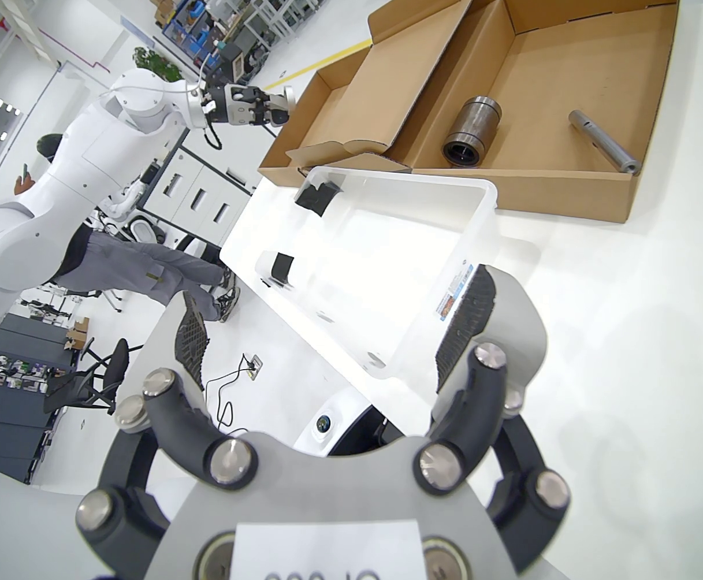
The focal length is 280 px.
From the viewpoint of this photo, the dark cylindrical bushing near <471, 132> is 330 millimetres away.
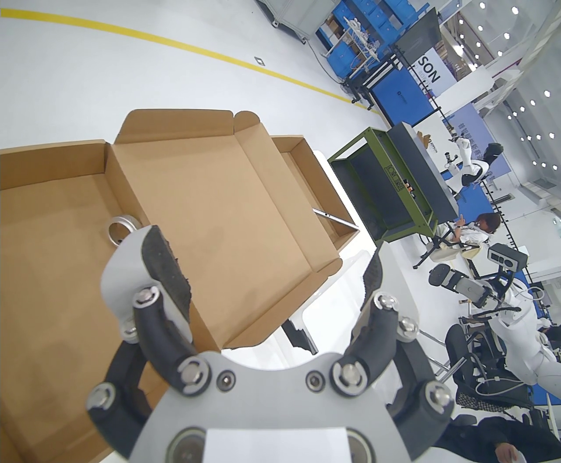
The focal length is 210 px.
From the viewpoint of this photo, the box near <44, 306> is 218 millimetres away.
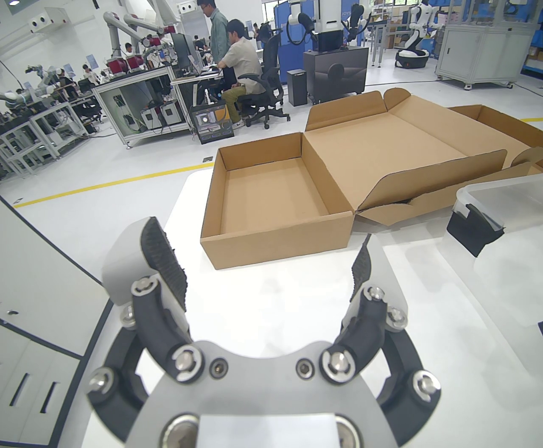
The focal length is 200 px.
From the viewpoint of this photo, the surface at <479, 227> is 197 millimetres away.
